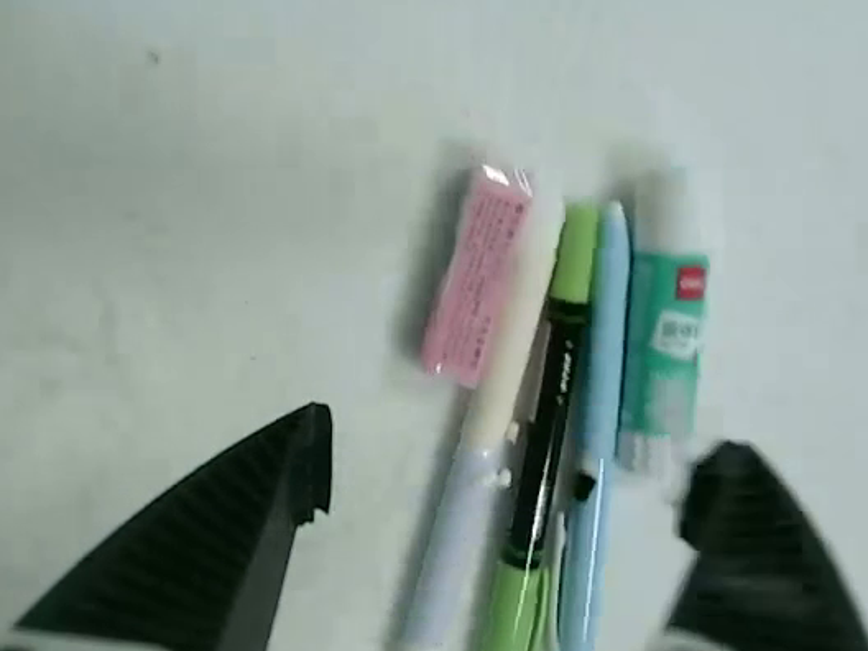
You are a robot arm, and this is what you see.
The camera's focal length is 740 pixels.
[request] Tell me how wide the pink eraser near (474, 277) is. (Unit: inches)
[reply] 0.7 inches
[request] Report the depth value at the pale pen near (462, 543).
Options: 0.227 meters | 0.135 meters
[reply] 0.227 meters
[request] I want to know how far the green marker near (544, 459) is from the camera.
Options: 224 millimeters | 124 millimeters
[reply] 224 millimeters
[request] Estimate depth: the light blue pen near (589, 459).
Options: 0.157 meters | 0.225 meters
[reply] 0.225 meters
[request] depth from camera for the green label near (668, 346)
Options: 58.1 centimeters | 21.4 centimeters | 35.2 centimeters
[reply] 21.4 centimeters
